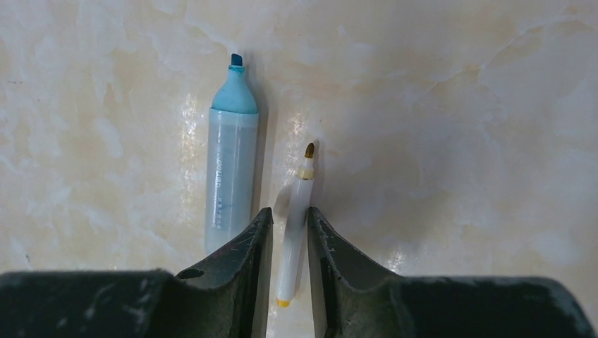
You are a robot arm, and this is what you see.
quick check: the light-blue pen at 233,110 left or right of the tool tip Left.
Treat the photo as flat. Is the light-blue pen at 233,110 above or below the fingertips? Above.
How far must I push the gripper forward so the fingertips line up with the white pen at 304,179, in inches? 0.3 inches.
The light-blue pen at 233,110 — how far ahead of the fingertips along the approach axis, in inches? 1.1 inches.
